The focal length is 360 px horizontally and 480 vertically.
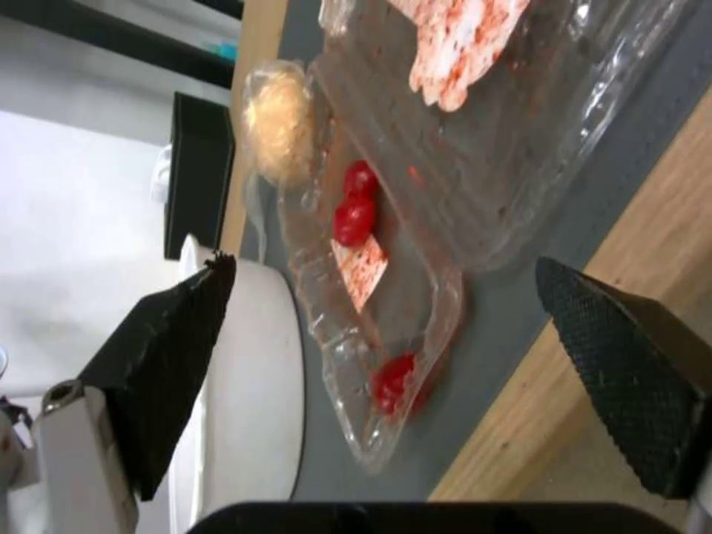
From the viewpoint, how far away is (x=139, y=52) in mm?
724

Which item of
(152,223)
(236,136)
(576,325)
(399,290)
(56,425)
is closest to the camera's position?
(56,425)

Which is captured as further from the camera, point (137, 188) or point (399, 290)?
point (137, 188)

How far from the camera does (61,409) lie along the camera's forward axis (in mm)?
64

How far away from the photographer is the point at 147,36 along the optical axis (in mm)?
722

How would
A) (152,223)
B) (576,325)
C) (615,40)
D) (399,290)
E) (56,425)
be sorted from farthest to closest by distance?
(152,223)
(399,290)
(615,40)
(576,325)
(56,425)

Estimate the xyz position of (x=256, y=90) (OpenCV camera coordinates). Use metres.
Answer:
(-0.089, -0.115, 0.322)

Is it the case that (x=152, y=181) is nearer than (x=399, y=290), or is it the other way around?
(x=399, y=290)

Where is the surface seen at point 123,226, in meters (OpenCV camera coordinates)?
(-0.482, -0.053, 0.744)

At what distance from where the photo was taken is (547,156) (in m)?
0.14

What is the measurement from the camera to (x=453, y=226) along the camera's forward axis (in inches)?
7.36

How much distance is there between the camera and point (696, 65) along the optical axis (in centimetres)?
10.7

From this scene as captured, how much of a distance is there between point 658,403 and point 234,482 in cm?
27.4

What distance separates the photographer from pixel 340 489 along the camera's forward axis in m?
0.27

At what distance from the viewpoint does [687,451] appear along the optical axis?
6.8 centimetres

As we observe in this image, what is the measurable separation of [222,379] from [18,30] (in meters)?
0.84

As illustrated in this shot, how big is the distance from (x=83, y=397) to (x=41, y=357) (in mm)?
1017

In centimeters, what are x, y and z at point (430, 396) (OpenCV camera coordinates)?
(4.1, 5.6, 19.7)

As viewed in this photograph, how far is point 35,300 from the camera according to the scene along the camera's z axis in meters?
0.75

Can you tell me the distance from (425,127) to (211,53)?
2.532ft

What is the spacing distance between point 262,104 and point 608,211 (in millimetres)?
273

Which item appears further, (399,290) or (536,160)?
(399,290)
